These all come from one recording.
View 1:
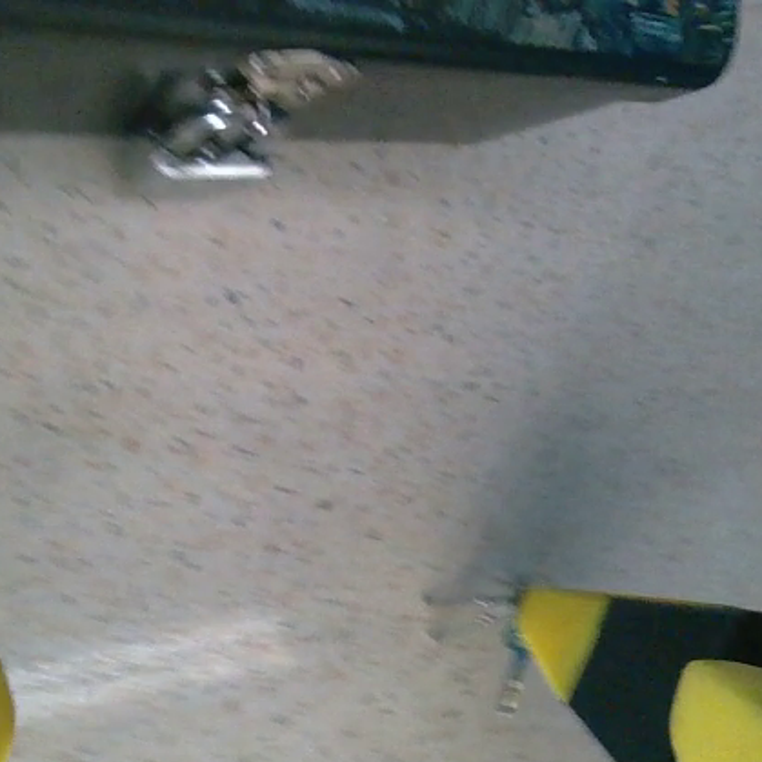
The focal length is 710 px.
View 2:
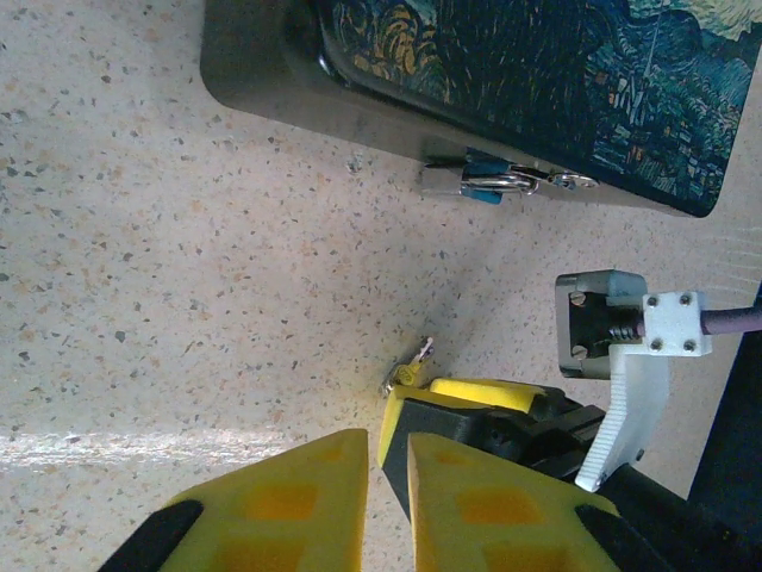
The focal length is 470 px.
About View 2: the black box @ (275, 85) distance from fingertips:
3.8 in.
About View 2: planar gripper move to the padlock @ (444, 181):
Right 1.0 in; up 0.7 in.
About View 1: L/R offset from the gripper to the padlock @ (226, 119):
Left 1.0 in.
